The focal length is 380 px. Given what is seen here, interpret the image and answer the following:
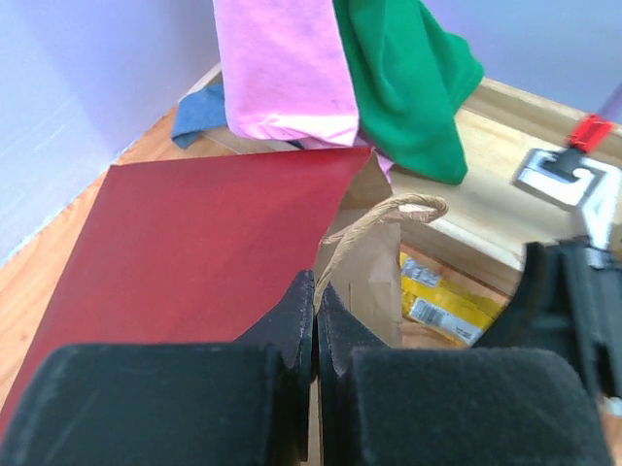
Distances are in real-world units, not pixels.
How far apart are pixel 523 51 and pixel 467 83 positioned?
75 mm

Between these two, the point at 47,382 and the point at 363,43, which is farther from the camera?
the point at 363,43

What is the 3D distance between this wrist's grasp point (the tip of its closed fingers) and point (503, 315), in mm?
119

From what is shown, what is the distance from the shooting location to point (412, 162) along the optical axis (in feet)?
1.40

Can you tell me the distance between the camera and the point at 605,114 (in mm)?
462

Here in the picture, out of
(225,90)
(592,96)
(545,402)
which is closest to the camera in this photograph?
(545,402)

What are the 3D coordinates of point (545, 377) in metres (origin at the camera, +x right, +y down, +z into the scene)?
(0.020, 0.012, 0.033)

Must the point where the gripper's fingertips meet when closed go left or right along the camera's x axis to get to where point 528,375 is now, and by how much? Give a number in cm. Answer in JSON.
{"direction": "right", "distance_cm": 1.9}

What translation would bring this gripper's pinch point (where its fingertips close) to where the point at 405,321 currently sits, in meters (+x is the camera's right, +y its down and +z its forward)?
(0.093, 0.071, 0.246)

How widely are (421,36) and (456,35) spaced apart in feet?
0.24

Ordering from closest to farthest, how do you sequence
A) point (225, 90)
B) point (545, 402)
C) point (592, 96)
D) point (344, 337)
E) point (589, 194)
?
point (545, 402) → point (344, 337) → point (589, 194) → point (225, 90) → point (592, 96)

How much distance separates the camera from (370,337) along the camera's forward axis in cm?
8.7

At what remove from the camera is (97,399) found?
0.03 meters

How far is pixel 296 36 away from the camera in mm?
225

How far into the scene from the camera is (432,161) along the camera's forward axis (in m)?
0.44

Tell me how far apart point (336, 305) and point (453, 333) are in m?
0.30

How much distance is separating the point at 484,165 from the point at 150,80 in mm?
456

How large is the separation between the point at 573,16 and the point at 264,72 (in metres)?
0.37

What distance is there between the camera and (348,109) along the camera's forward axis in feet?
0.85

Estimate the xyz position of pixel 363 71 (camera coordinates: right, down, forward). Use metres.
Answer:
(0.041, -0.143, 0.326)

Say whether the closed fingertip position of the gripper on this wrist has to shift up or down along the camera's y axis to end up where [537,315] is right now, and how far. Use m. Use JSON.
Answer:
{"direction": "down", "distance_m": 0.020}

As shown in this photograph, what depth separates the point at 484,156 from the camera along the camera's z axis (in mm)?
480

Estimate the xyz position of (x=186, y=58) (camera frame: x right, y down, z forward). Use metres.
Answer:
(-0.190, -0.258, 0.547)

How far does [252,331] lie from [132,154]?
0.52 metres

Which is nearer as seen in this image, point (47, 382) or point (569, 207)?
point (47, 382)

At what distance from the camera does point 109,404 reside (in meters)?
0.03
